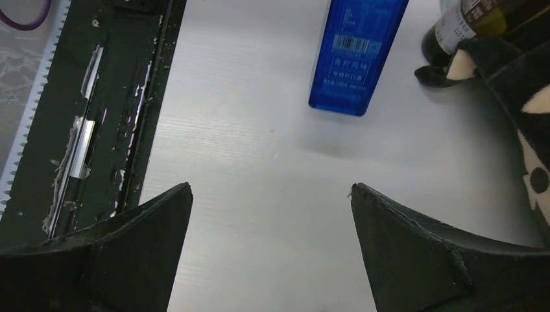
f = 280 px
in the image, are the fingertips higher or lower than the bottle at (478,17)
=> lower
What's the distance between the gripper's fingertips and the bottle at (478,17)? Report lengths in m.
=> 0.352
